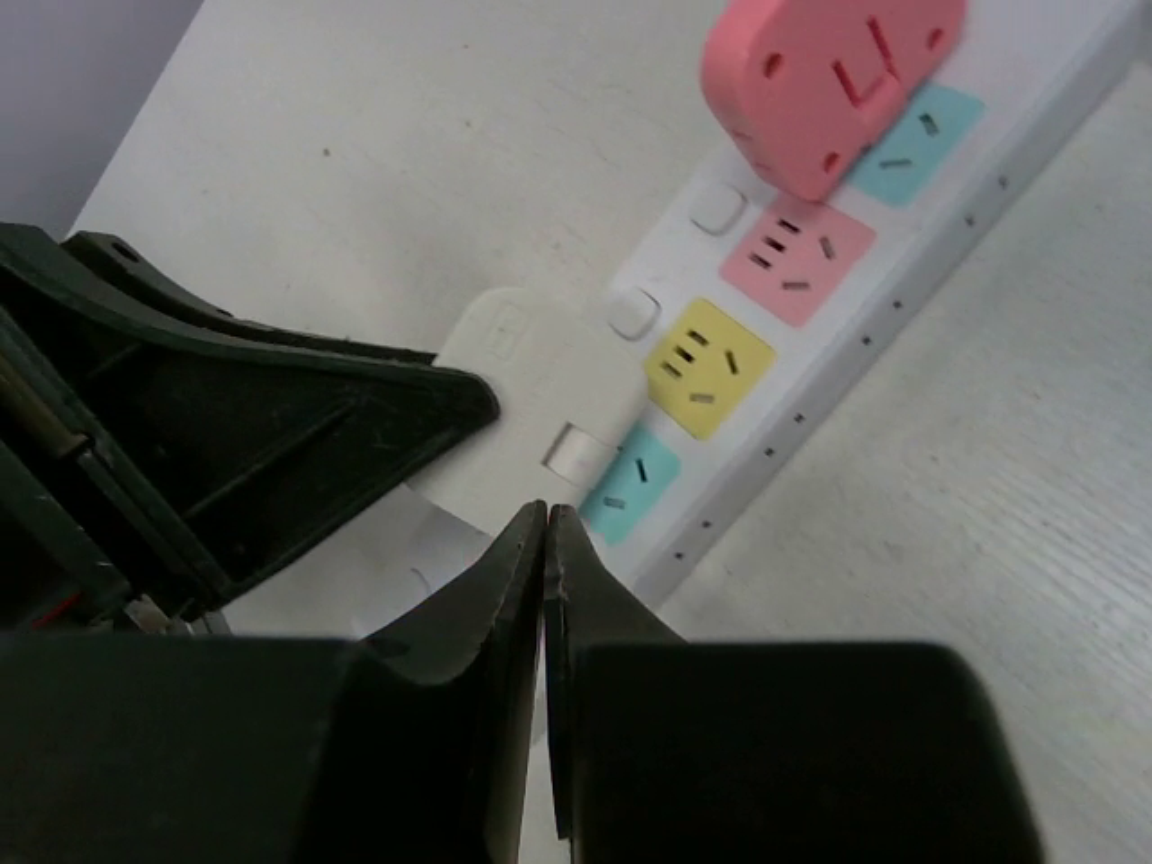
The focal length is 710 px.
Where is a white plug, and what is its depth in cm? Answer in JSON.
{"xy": [569, 387], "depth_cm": 19.7}
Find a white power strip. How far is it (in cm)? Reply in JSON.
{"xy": [789, 292], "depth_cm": 20.4}
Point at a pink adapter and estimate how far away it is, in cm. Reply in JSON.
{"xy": [810, 80], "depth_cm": 17.3}
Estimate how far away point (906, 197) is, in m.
0.192
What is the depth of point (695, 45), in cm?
27.7
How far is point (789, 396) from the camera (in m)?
0.199
